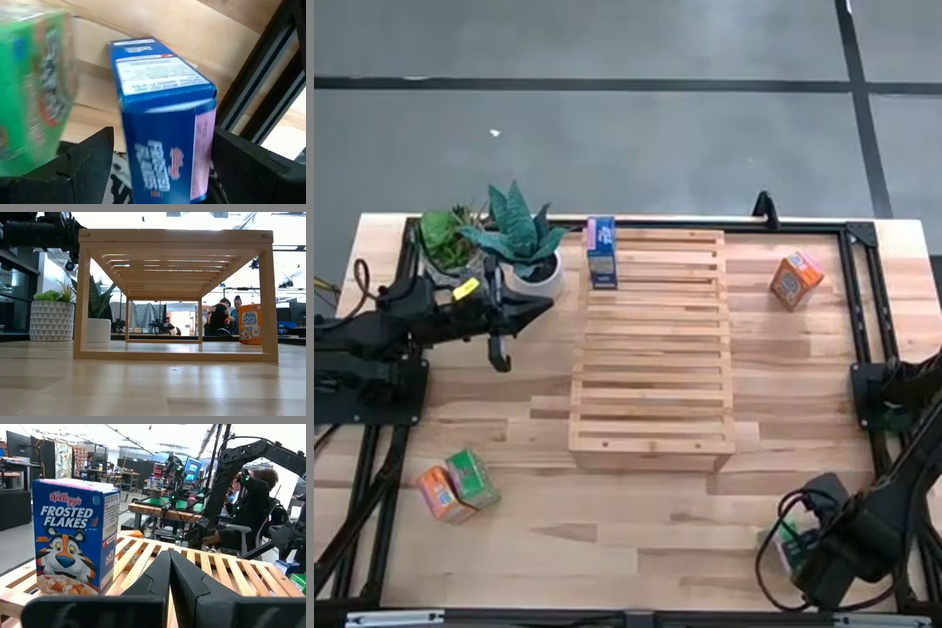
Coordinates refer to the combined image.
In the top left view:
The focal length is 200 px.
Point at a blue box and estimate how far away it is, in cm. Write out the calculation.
Pixel: (161, 112)
Endpoints: (123, 128), (215, 113)
Apparent size = √((215 - 123)² + (128 - 113)²) = 93 px
Actual size ≈ 3.9 cm
Depth = focal length · actual size / apparent size = 200 · 3.9 / 93 = 8.4 cm
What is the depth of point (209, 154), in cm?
9.6
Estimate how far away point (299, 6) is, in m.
0.173
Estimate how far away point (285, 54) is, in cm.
20.7
